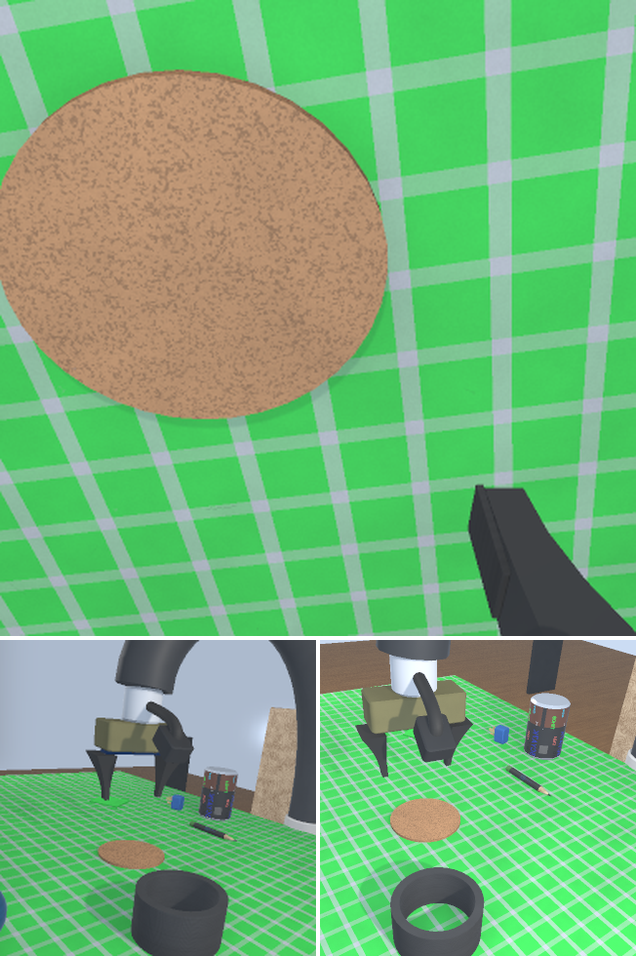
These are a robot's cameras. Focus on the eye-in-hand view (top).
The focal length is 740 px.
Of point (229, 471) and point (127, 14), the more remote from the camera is point (229, 471).
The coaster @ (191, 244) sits 189 mm from the camera.
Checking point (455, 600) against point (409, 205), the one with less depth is point (409, 205).
